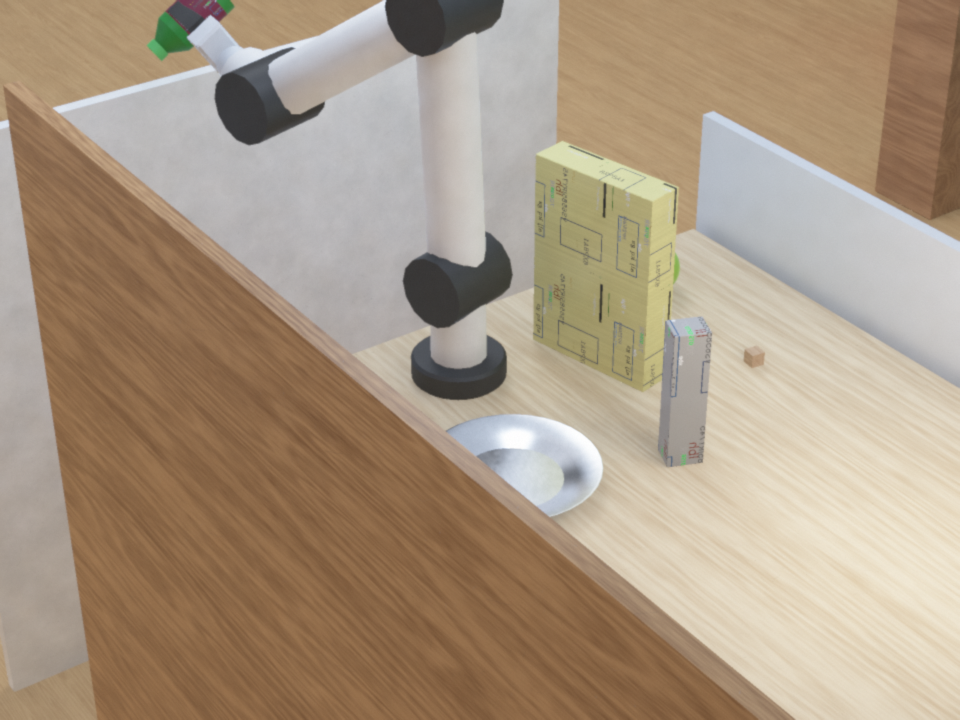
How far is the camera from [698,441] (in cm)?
239.9

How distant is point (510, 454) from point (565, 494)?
112 millimetres

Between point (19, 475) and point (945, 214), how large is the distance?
7.686ft

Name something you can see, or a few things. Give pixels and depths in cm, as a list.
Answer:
- box (684, 391): 235.3 cm
- bottle (177, 32): 262.9 cm

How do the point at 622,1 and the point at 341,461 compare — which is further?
the point at 622,1

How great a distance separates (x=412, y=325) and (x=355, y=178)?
316mm

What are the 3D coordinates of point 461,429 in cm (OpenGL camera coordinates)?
(-2.3, -8.8, -244.8)

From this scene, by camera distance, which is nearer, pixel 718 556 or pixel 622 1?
pixel 718 556

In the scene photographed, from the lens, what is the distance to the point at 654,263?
245.6 centimetres

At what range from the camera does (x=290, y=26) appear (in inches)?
207.45

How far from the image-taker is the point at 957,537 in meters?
2.290

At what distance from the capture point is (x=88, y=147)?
2028 mm

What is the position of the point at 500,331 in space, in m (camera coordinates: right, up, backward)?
(0.029, 0.040, -2.684)

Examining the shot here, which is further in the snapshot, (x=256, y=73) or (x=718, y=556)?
(x=256, y=73)

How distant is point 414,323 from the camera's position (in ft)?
10.445

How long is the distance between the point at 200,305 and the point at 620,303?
778 millimetres

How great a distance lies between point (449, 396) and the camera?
253.3 centimetres

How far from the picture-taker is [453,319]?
246.7cm
